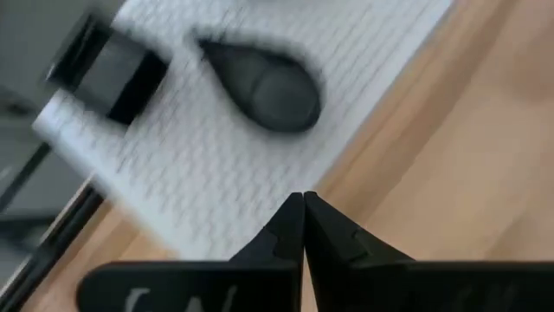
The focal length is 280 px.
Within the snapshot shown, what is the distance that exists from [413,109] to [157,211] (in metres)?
0.285

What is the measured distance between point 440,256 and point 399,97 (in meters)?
0.179

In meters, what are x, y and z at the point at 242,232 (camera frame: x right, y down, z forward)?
(-0.024, 0.049, 0.188)

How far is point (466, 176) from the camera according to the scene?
11.80 inches

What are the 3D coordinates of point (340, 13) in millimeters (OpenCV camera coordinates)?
(45, -106, 203)

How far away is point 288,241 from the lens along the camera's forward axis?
6.7 cm

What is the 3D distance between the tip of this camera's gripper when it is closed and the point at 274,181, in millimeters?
82

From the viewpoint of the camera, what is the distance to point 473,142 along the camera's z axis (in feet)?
0.998

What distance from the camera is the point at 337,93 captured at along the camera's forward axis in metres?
0.194

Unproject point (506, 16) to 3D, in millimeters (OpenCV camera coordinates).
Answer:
(264, -164, 321)

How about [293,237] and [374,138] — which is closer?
[293,237]

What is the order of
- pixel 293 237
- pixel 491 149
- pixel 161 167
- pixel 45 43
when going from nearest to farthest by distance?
pixel 293 237, pixel 161 167, pixel 491 149, pixel 45 43

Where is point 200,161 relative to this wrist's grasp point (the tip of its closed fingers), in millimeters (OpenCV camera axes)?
(-67, -17, 92)

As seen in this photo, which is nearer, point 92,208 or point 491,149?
point 491,149

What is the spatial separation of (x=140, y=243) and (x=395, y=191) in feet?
1.008

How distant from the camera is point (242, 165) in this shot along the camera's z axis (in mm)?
196

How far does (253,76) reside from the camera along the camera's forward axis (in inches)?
6.91

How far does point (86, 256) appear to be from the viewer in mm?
349

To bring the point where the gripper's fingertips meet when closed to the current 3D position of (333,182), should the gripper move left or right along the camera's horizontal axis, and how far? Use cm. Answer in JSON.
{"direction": "right", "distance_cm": 5.2}

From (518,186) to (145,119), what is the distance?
0.365m

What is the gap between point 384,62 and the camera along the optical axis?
0.631ft

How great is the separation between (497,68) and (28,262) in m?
0.604

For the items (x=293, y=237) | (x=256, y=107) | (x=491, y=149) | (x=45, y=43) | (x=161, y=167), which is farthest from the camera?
(x=45, y=43)

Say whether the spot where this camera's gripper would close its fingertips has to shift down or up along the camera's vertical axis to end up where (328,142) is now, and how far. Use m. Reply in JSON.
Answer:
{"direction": "up", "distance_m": 0.030}

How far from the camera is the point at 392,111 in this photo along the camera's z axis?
1.060 ft

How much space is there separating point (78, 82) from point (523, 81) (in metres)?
0.425

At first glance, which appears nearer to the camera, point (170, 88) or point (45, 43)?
point (170, 88)
